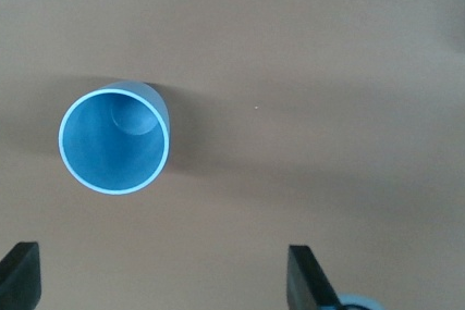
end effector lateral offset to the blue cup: 6.4cm to the left
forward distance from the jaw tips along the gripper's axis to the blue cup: 23.4cm
